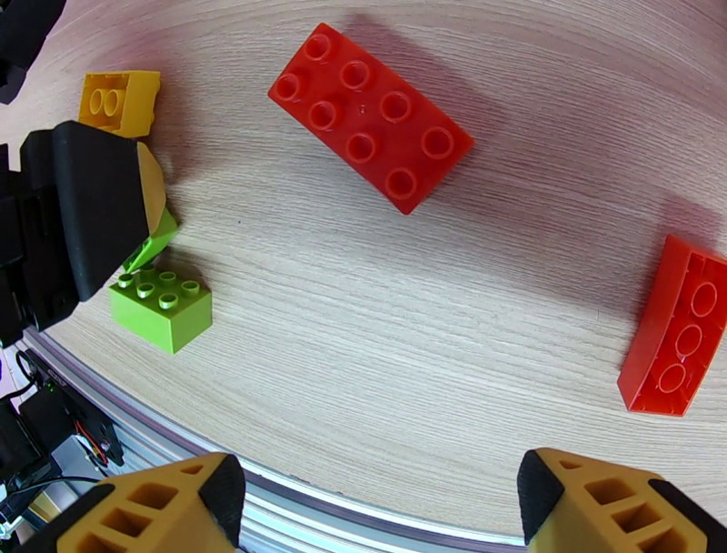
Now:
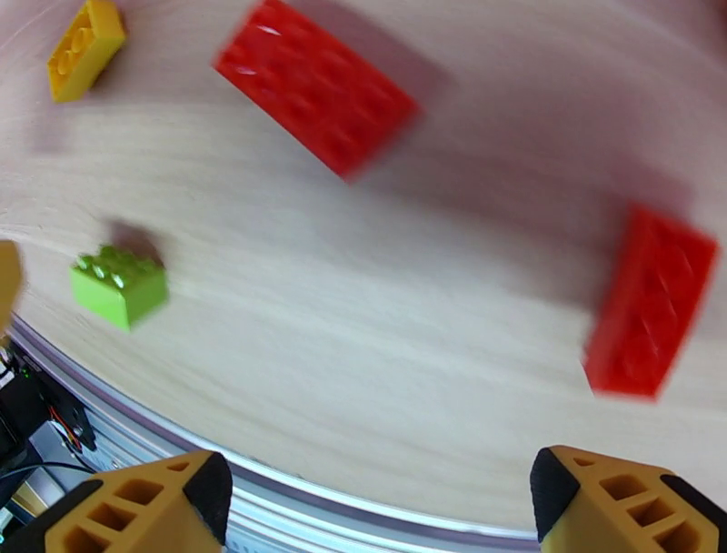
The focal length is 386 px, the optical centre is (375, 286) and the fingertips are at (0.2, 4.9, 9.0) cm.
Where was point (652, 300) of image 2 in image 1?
[682, 323]
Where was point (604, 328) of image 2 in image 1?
[637, 347]
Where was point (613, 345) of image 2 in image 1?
[645, 362]
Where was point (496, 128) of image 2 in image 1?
[543, 161]
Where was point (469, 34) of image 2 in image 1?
[517, 68]
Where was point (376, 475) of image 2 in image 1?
[417, 491]
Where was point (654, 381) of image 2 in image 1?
[683, 397]
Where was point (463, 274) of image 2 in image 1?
[509, 298]
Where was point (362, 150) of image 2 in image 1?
[422, 186]
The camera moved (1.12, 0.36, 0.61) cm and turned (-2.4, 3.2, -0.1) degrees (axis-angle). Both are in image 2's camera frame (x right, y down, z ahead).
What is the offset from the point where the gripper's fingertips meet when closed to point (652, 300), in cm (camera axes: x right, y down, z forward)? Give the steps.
Same point in image 1: (682, 323)
Lens distortion: small
Without the rotation = (682, 323) rotated by (2.4, -3.2, 0.1) degrees = (647, 306)
Shift in y = 306 − 300 = 6 px, too small to triangulate
Depth ≈ 9.6 cm
Right of the camera ≈ 8.7 cm
Down from the camera ≈ 0.4 cm
Offset = (right, down, depth) − fingertips = (8.7, 0.4, 9.6) − (0.2, 4.9, 9.0) = (8.5, -4.5, 0.6) cm
Would closing now pinch that exact spot? no
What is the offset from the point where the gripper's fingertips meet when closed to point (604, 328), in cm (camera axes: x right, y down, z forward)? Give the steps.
Same point in image 1: (637, 347)
Lens distortion: small
Without the rotation = (637, 347) rotated by (2.4, -3.2, 0.1) degrees = (605, 329)
Shift in x = 605 − 604 = 1 px, too small to triangulate
Depth ≈ 11.5 cm
Right of the camera ≈ 8.0 cm
Down from the camera ≈ 1.5 cm
Offset = (right, down, depth) − fingertips = (8.0, 1.5, 11.5) − (0.2, 4.9, 9.0) = (7.8, -3.4, 2.5) cm
Would closing now pinch that exact spot? no
